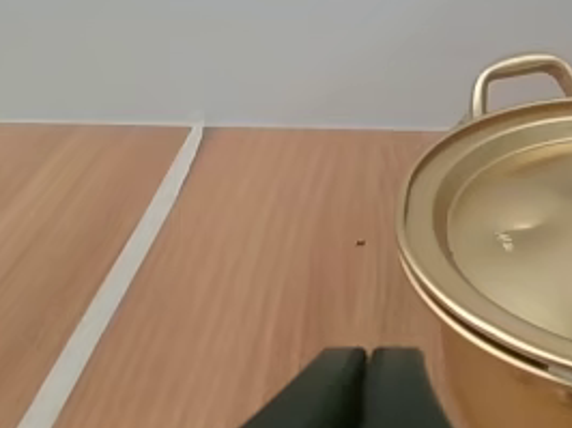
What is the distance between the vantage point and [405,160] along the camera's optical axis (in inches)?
18.12

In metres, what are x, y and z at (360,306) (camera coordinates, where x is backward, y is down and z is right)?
(-0.359, 0.039, 0.032)

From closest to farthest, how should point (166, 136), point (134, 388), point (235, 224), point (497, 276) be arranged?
point (497, 276), point (134, 388), point (235, 224), point (166, 136)

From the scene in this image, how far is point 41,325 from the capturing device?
1.213 ft

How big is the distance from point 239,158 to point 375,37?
0.100 metres

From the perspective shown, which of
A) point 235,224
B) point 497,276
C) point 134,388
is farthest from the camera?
point 235,224

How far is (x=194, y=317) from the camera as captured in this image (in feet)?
1.197

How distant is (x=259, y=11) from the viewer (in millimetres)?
467

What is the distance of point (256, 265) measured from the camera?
0.391 meters

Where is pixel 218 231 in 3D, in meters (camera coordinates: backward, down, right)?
(-0.418, 0.008, -0.031)

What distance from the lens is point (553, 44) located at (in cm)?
44.2

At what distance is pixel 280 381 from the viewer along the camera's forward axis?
0.327 m

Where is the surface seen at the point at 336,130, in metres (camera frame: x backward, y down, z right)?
(-0.497, -0.050, 0.030)

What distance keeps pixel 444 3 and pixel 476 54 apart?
0.035m

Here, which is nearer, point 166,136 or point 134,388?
point 134,388

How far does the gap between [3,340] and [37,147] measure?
0.550 feet

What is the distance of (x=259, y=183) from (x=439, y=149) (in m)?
0.155

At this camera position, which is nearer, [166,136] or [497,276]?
[497,276]

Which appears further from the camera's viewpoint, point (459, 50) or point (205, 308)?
point (459, 50)

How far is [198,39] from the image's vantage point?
18.98 inches

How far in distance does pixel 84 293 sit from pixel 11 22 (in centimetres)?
19.2

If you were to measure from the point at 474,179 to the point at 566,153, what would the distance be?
40mm

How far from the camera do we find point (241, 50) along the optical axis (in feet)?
1.579
